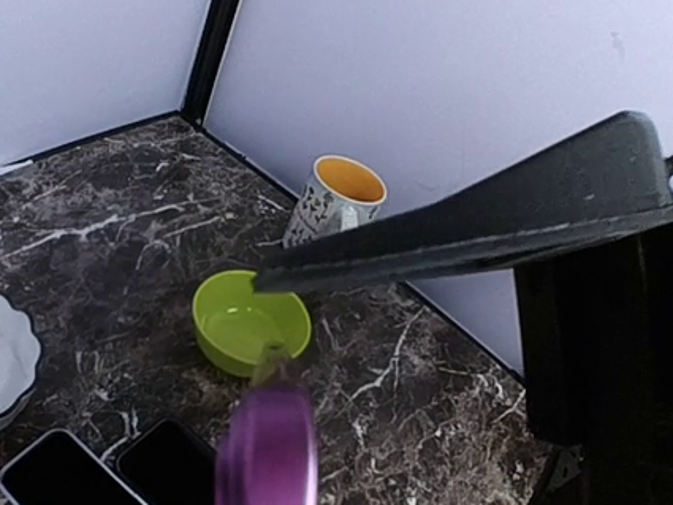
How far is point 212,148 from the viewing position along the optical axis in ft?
2.528

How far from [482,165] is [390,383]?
0.294 metres

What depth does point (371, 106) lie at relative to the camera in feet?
2.356

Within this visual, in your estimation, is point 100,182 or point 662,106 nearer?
point 662,106

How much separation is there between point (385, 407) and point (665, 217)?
1.589ft

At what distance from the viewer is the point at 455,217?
94 millimetres

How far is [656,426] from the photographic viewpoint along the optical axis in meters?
0.104

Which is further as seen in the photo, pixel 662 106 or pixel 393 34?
pixel 393 34

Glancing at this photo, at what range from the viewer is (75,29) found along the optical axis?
0.578m

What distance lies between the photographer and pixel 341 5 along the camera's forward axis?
68.4 cm

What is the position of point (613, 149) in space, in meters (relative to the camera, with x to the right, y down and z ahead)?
(0.051, -0.019, 0.091)

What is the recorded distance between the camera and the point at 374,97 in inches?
27.93

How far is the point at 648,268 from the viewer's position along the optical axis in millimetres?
109

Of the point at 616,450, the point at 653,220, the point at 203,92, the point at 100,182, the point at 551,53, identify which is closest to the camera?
the point at 653,220

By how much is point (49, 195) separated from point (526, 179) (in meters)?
0.611

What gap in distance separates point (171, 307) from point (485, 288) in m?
0.404

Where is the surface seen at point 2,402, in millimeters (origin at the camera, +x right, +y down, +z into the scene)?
(-258, 114, 354)

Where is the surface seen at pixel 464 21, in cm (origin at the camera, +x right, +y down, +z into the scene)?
(15.8, -27.7, 60.6)

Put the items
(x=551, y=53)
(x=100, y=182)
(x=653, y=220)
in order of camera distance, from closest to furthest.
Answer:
(x=653, y=220) → (x=551, y=53) → (x=100, y=182)

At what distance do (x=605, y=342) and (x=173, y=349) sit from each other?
43.8cm

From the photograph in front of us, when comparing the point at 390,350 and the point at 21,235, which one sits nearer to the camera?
the point at 21,235

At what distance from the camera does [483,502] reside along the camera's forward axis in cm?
49.8

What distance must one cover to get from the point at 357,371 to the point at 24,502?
35.2 centimetres
